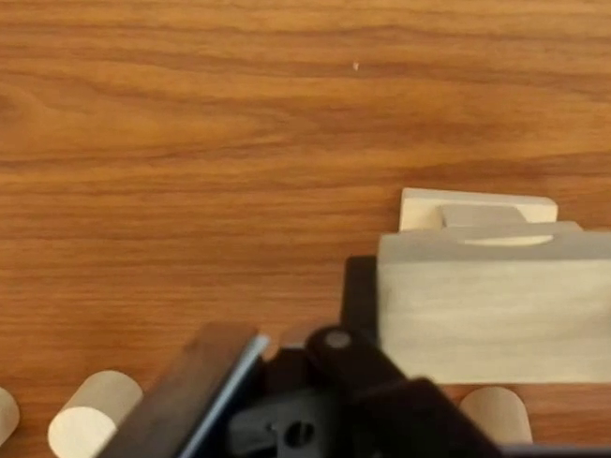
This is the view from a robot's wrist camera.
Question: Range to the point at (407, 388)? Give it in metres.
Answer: 0.099 metres

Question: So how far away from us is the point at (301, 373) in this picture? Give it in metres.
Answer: 0.121 metres

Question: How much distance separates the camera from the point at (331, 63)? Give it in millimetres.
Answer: 269 millimetres

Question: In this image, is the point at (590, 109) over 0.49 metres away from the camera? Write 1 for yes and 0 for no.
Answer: 0

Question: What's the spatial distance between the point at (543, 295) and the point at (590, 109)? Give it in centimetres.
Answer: 14.2 centimetres

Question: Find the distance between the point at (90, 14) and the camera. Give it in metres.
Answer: 0.278 metres

